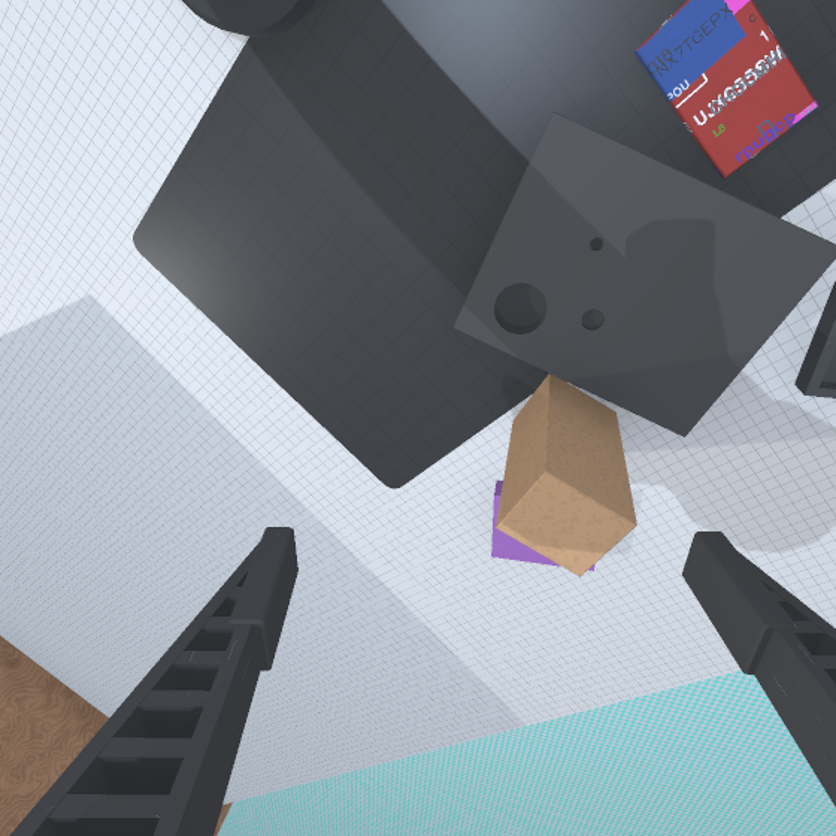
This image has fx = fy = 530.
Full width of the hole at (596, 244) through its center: 0.7 centimetres
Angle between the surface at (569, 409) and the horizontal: 90°
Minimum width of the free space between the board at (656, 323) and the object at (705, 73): 0.5 centimetres
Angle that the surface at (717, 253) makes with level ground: 0°
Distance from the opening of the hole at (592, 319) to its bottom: 0.5 centimetres
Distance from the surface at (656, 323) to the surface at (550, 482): 11.8 centimetres
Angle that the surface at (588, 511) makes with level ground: 0°
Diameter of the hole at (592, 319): 1.3 centimetres
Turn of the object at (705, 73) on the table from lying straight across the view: 46°
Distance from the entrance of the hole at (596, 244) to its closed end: 0.6 centimetres
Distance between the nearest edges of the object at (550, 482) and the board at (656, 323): 0.6 centimetres
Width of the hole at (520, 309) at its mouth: 3.0 centimetres
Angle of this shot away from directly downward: 32°
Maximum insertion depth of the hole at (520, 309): 1.5 centimetres
